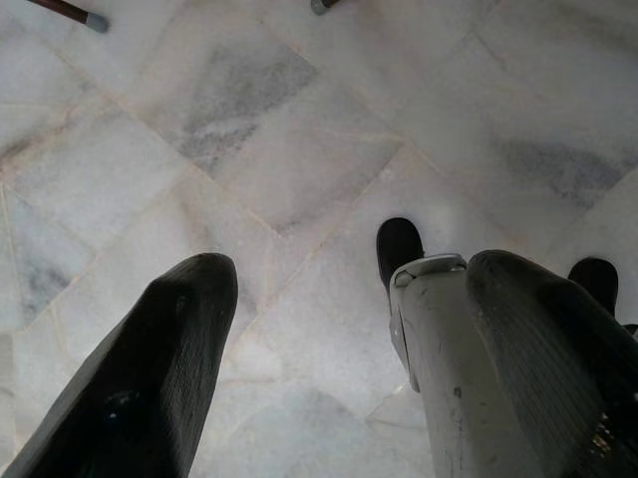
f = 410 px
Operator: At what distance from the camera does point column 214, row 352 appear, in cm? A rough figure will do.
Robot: 9 centimetres
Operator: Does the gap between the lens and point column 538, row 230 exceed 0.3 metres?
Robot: yes
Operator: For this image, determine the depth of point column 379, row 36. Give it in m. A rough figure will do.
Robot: 0.65 metres
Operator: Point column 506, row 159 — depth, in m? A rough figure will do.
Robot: 0.63 metres
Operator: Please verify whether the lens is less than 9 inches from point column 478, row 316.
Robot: yes
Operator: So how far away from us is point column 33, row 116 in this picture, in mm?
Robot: 707 millimetres
